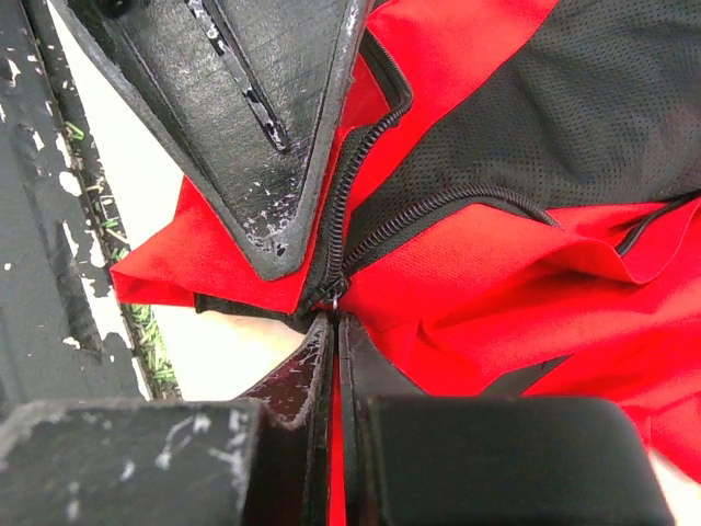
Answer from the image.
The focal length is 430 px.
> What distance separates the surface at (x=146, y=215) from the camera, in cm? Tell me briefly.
Relative to the camera, the surface at (x=146, y=215) sits at a depth of 19.2 cm.
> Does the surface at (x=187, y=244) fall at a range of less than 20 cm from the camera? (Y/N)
Y.
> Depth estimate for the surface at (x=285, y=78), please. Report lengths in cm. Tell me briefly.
From the viewpoint of this photo, the surface at (x=285, y=78) is 9.6 cm away.
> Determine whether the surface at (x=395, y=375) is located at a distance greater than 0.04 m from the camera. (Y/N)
Y.
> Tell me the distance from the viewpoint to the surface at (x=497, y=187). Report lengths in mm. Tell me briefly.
The surface at (x=497, y=187) has a depth from the camera of 179 mm.
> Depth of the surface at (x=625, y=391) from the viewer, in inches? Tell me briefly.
The surface at (x=625, y=391) lies at roughly 7.8 in from the camera.
